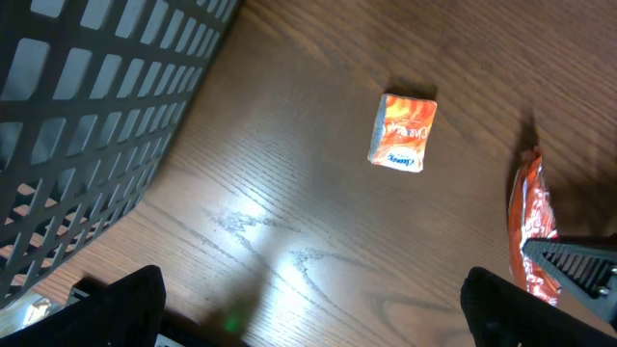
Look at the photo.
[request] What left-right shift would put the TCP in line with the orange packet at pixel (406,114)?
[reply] Should be 9.6 cm to the right.
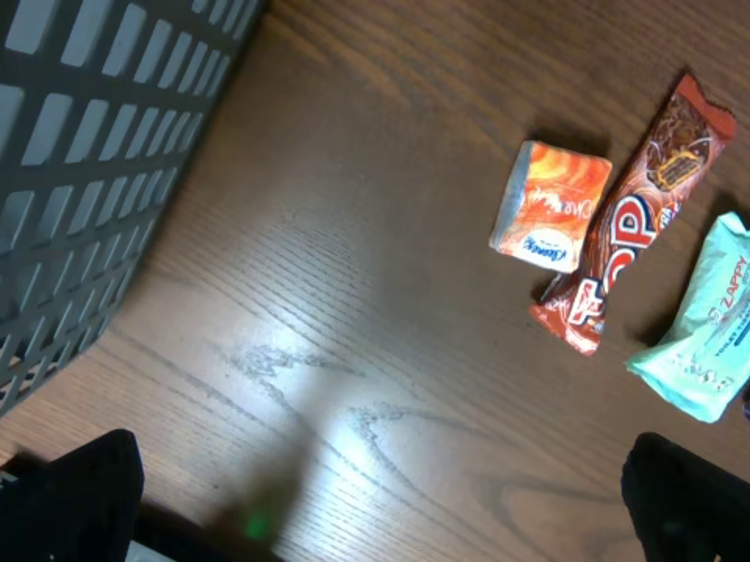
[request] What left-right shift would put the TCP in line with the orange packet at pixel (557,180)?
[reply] Should be 10.9 cm to the right.
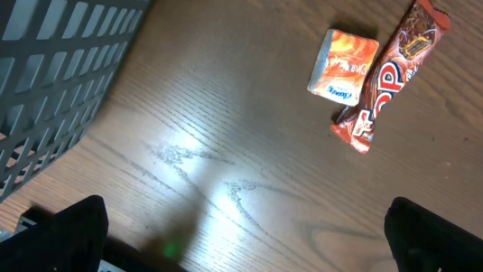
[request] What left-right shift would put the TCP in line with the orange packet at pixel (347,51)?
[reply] Should be 10.9 cm to the right.
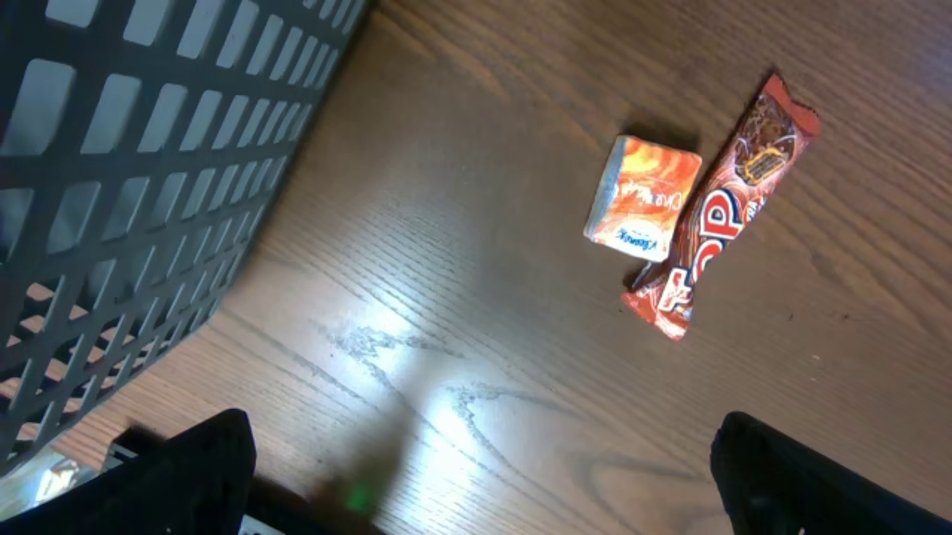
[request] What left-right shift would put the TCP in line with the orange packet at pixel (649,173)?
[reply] Should be 10.9 cm to the right.
